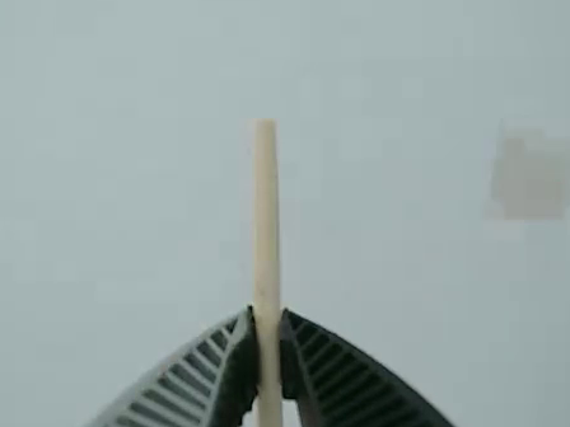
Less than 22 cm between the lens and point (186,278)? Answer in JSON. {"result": false}
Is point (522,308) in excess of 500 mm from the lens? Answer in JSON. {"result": false}
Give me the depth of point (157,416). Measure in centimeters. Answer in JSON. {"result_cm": 9}
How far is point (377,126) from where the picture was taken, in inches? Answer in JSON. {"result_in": 14}
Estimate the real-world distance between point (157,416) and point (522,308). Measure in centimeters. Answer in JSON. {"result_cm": 33}
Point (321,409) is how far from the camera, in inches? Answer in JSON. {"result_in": 4}
